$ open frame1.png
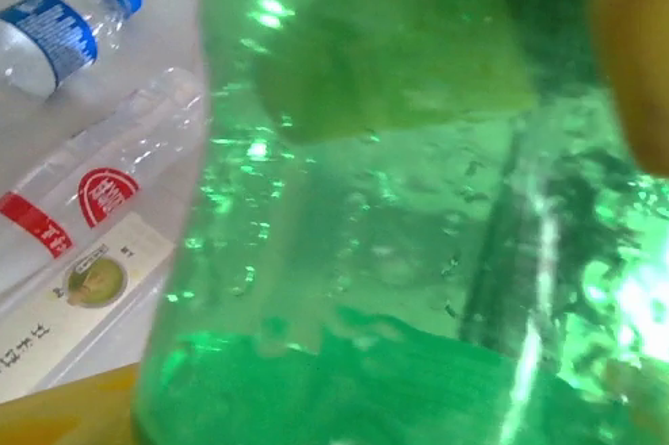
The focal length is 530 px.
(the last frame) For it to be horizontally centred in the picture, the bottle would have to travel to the right.
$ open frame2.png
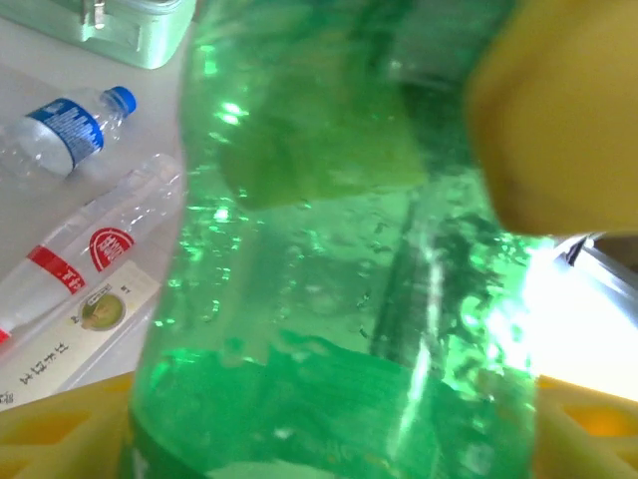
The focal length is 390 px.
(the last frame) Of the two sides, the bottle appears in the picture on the left.
